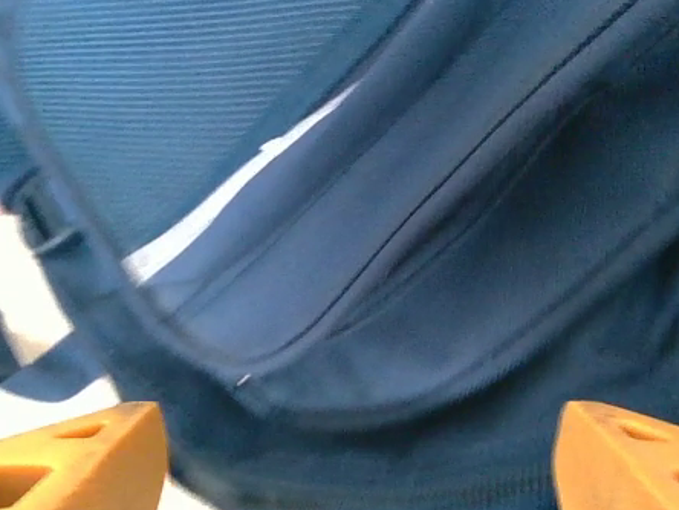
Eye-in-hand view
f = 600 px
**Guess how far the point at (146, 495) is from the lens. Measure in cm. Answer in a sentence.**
Along the camera's viewing axis, the point at (146, 495) is 9.2 cm out.

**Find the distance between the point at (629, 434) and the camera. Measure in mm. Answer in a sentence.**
The depth of the point at (629, 434) is 81 mm.

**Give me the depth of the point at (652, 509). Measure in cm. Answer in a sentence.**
The depth of the point at (652, 509) is 6.7 cm.

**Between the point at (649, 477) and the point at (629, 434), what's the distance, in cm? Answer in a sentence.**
The point at (629, 434) lies at a distance from the point at (649, 477) of about 1.3 cm.

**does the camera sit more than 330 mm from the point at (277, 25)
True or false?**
false

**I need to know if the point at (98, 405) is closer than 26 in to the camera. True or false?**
true

